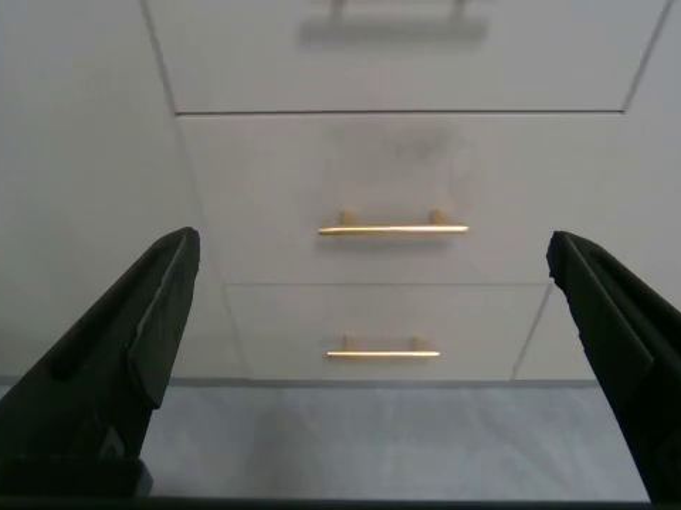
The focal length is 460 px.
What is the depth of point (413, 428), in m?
0.701
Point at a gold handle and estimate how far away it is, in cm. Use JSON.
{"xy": [437, 227], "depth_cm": 48.6}
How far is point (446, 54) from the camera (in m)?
0.368
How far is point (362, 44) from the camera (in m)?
0.363
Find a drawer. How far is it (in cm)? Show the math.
Pixel: (264, 55)
Opposite edges: (163, 55), (641, 55)
Apparent size = 641 - 163 = 478 px
Actual size ≈ 38.2 cm
Depth = focal length · actual size / apparent size = 460 · 38.2 / 478 = 36.8 cm
